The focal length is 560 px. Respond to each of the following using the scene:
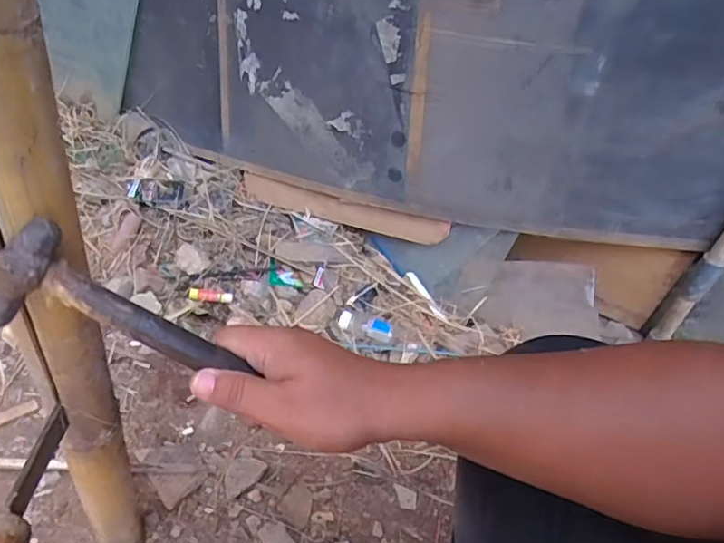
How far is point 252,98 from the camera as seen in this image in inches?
40.70

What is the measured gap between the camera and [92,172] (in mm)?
1118

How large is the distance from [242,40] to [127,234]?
16.15 inches

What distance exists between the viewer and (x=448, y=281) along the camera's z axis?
3.325ft

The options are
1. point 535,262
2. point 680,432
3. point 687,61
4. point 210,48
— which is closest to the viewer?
point 680,432

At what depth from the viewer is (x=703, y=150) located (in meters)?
0.82

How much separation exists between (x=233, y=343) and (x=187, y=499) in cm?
47.5

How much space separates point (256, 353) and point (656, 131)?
718 millimetres

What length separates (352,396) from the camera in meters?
0.33

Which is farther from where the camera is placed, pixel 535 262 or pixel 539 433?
pixel 535 262

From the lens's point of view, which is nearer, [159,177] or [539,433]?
[539,433]

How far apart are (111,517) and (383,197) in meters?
0.63

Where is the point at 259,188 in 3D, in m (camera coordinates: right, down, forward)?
(-0.208, -0.169, 1.123)

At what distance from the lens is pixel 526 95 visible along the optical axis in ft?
2.72

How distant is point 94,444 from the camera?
1.559ft

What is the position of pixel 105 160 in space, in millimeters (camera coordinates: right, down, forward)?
(-537, -231, 1144)

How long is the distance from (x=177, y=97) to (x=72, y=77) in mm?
271

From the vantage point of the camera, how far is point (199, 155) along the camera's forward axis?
1.18 m

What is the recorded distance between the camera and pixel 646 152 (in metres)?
0.83

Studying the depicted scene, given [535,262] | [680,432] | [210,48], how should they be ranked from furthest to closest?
[210,48] > [535,262] > [680,432]

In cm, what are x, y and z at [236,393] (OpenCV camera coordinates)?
(-7.3, 7.1, 32.2)

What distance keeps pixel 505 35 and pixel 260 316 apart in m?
0.57

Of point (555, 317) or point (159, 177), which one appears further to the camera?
point (159, 177)
